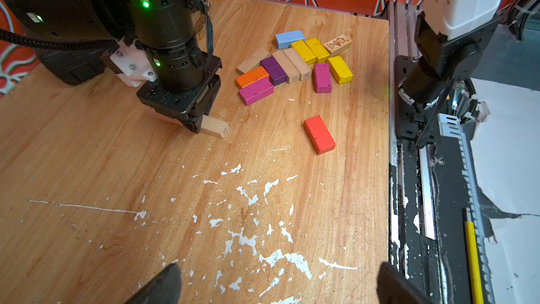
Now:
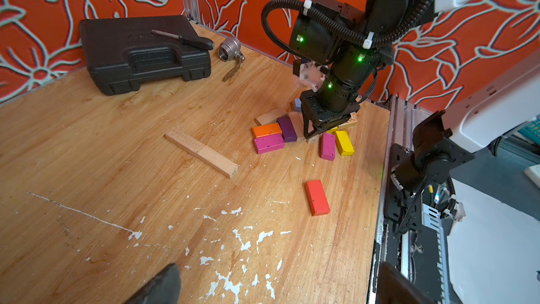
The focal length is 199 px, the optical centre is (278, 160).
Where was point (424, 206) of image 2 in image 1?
[440, 116]
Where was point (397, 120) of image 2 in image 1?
[398, 29]
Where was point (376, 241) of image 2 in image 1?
[391, 164]
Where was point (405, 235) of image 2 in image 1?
[423, 150]
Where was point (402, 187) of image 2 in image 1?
[413, 101]
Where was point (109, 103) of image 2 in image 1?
[78, 94]
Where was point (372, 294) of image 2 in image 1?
[393, 216]
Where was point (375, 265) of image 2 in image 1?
[393, 188]
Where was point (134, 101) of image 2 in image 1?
[103, 85]
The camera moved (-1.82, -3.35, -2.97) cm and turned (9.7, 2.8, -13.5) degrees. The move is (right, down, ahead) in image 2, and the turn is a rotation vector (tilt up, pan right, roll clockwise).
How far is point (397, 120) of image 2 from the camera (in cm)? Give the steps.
In image 1: (398, 29)
Lens distortion: small, but non-square pixels can throw off triangulation
Depth by eye ≈ 56.8 cm
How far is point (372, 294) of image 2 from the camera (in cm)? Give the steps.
In image 1: (393, 216)
Lens distortion: small, but non-square pixels can throw off triangulation
Depth by eye ≈ 30.6 cm
